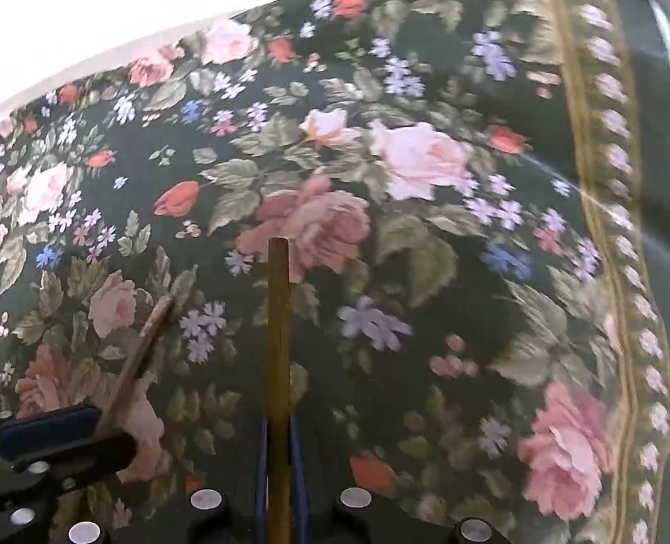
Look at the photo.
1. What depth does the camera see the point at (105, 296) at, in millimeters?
180
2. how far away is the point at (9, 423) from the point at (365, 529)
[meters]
0.146
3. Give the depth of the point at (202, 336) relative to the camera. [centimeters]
16.0
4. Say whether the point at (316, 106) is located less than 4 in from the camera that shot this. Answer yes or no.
No
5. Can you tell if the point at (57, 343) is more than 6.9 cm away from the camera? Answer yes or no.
Yes
